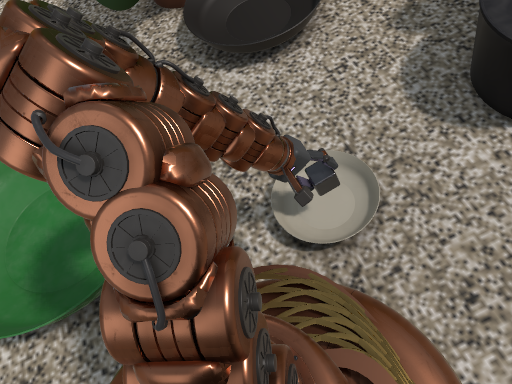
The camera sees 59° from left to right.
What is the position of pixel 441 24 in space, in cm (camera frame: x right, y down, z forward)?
(51.5, -46.5, 126.6)

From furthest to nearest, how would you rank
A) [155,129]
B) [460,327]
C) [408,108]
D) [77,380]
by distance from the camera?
[408,108] → [77,380] → [460,327] → [155,129]

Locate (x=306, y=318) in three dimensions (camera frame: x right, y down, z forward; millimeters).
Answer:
(78, 195, 704)

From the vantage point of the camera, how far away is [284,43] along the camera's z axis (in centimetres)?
137.0

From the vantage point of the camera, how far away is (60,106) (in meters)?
0.341

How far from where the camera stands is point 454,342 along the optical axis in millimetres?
841

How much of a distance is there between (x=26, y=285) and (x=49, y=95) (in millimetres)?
928

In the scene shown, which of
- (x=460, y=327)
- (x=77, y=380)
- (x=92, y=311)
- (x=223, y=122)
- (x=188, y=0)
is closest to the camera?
(x=223, y=122)

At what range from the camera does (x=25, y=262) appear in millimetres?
1152

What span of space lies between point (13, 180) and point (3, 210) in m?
0.088

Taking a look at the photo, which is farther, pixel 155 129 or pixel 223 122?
pixel 223 122

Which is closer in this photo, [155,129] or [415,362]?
[155,129]

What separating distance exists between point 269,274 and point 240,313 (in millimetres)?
428

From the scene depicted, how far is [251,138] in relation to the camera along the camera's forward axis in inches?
27.26

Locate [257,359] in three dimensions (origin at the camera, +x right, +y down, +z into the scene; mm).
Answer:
(1, 141, 385)

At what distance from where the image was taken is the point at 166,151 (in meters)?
0.339

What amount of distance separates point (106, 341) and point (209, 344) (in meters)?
0.084

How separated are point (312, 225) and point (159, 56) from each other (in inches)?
31.87

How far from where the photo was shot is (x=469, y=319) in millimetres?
856

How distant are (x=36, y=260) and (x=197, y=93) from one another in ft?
2.562

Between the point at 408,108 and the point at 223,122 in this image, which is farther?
the point at 408,108

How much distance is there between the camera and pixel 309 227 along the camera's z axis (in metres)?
1.021

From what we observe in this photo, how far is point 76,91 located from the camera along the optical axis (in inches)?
13.16
